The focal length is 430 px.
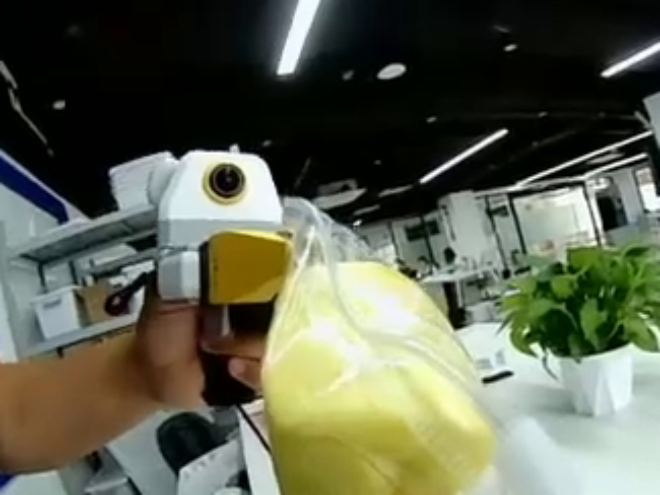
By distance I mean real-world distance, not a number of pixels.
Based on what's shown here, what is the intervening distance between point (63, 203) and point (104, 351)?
3.748 meters

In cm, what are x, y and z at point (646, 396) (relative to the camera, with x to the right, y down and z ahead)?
(60.6, 26.4, 61.7)

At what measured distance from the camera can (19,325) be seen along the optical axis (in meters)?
1.985

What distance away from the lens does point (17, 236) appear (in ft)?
7.525

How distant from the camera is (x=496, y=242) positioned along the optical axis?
19.130 ft

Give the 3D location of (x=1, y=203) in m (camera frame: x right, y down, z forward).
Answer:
(-2.108, -0.374, 2.149)

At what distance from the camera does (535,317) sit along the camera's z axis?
2.213ft

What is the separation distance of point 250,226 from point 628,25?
414.5 cm

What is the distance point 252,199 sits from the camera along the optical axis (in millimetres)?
261

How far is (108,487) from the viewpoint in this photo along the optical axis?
6.471 feet

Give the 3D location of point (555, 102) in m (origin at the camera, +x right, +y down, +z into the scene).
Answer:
(2.590, -1.817, 4.369)

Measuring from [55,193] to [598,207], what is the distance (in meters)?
6.278

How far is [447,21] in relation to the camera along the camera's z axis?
9.130 ft

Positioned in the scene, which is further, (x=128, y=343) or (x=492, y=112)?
(x=492, y=112)

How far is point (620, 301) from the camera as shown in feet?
1.930

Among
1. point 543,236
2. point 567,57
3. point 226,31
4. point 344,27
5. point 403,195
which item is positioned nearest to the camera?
point 226,31

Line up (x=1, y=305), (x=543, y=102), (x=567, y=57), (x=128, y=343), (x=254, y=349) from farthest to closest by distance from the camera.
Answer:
(x=543, y=102) → (x=567, y=57) → (x=1, y=305) → (x=128, y=343) → (x=254, y=349)

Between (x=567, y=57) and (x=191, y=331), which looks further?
(x=567, y=57)

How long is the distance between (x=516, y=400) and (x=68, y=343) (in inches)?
83.54

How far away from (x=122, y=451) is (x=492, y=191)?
19.082ft

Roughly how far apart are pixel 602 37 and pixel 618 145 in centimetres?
259.8

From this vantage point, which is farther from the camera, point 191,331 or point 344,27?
point 344,27

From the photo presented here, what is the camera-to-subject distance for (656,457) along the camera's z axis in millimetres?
427
